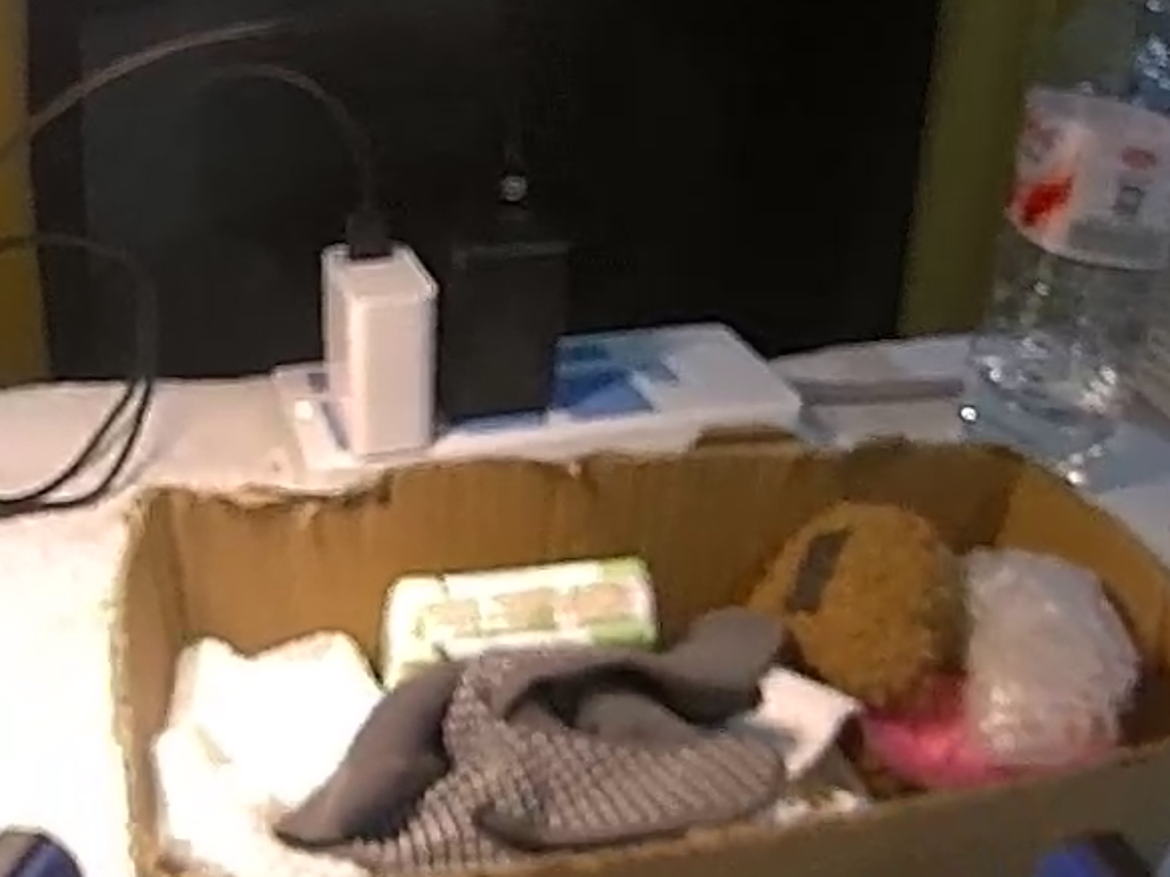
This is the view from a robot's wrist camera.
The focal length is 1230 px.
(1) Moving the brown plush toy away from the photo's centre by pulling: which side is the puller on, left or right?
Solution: Right.
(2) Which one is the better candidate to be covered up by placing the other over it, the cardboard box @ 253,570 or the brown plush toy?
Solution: The brown plush toy.
